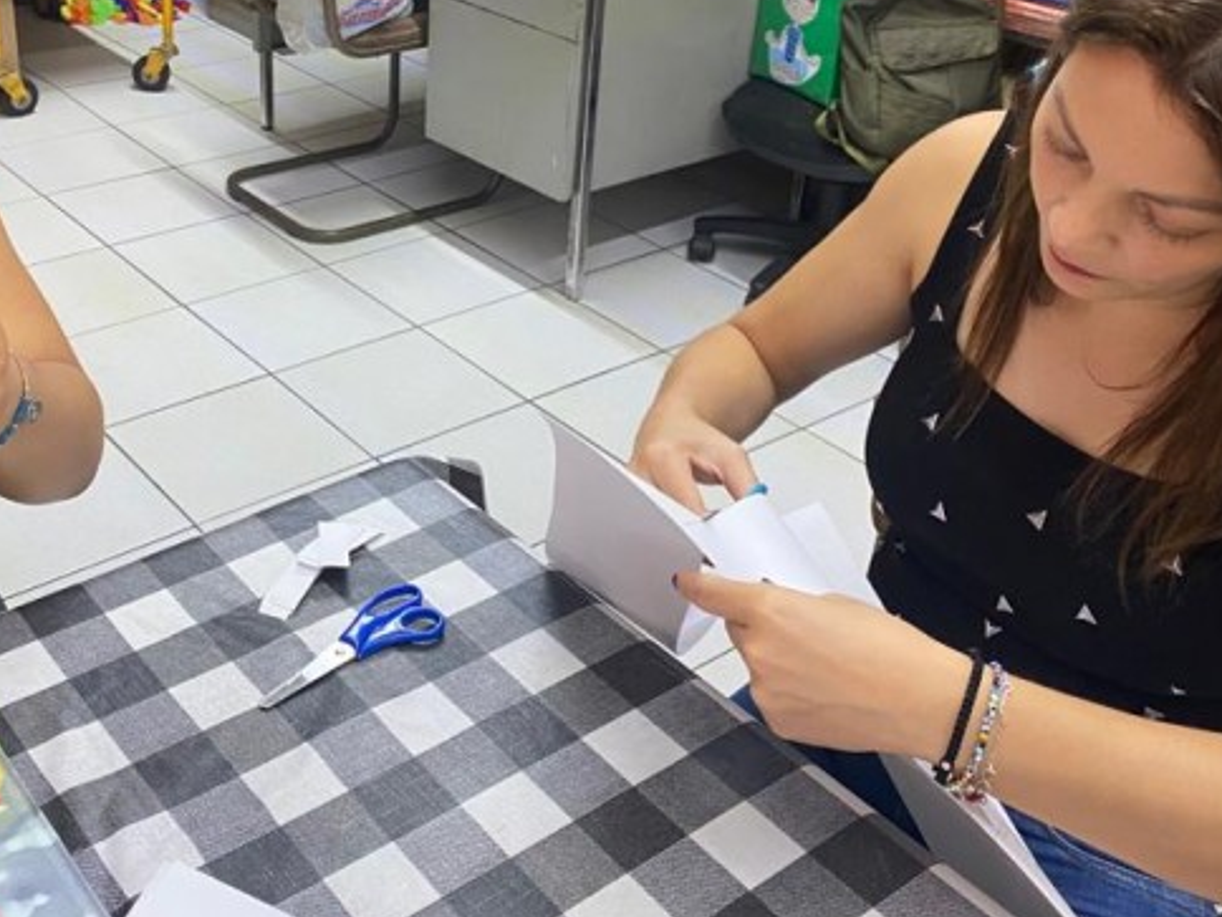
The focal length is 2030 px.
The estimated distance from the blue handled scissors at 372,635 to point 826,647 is 0.33 m.
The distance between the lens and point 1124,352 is 1.56 m.
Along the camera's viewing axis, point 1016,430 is 1.59 m out.
